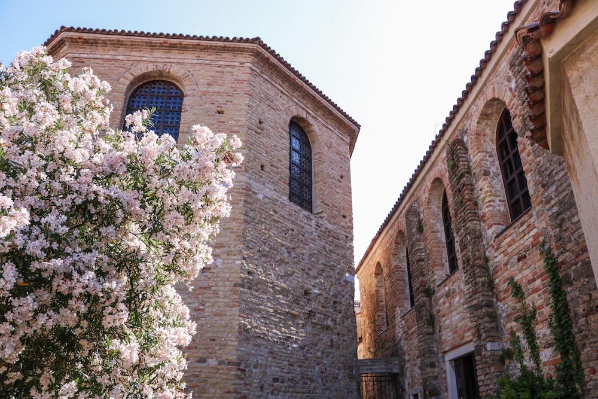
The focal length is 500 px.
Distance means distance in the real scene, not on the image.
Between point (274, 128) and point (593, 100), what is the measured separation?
8352mm

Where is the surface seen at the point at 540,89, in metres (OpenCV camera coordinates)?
(2.27, -1.03, 4.67)

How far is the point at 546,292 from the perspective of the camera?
658 centimetres

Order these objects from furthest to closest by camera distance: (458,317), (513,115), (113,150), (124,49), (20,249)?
(124,49), (458,317), (513,115), (113,150), (20,249)

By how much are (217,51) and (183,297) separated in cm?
589

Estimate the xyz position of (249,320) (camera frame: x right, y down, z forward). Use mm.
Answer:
(-905, 2217, 9148)

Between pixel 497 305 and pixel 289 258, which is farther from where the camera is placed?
pixel 289 258

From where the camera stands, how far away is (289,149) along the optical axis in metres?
12.0

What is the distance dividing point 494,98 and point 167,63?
7235 mm

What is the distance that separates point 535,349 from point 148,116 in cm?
590

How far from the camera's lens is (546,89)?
4.55 meters

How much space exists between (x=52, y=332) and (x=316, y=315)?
6.96 meters

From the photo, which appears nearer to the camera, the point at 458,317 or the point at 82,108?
the point at 82,108

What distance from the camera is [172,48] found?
11.7 metres

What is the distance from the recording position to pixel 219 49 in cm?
1167

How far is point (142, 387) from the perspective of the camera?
5039 mm

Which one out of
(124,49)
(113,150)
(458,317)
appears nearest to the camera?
(113,150)

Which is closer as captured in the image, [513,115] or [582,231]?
[582,231]

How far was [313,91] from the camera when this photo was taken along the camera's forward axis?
13.0 meters

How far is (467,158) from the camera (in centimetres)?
930

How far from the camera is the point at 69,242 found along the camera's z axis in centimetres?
444

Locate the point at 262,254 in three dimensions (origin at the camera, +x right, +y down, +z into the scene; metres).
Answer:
(-0.72, 1.10, 9.96)

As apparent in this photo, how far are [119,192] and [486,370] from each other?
20.2ft
